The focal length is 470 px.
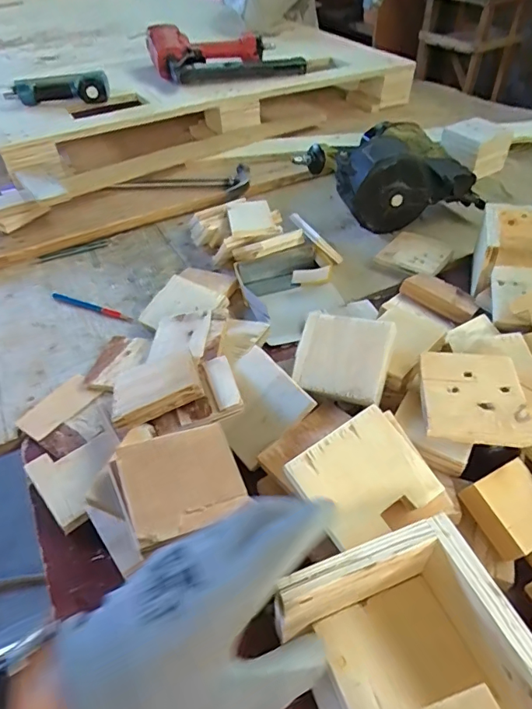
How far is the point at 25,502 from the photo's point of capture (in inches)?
45.47

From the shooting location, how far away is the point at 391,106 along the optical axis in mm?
1139

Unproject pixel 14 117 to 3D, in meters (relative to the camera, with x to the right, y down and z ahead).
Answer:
(-0.474, -0.446, 0.889)

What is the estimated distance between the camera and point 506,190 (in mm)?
858

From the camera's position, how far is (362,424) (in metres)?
0.379

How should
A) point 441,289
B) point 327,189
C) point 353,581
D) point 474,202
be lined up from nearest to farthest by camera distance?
point 353,581, point 441,289, point 474,202, point 327,189

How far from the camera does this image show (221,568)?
0.831 feet

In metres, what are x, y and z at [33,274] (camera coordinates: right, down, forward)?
(-0.346, -0.119, 0.704)

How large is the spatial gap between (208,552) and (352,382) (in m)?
0.230

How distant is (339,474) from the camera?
360 mm

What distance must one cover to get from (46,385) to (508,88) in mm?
2579

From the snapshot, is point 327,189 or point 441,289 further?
point 327,189

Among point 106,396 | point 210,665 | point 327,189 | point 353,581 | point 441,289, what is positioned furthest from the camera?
point 327,189

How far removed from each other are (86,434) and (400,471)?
31.9 cm

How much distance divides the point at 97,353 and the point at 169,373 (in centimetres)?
17.0

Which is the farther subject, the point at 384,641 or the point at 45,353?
the point at 45,353

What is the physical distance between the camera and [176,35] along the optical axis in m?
1.062

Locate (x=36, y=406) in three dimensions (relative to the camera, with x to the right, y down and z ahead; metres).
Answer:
(-0.254, 0.058, 0.522)

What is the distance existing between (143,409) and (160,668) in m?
0.230

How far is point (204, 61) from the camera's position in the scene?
1.031 meters

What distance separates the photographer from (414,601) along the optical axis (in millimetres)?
344

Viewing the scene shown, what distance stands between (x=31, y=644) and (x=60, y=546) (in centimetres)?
18.0

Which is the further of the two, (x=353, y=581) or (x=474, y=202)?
(x=474, y=202)
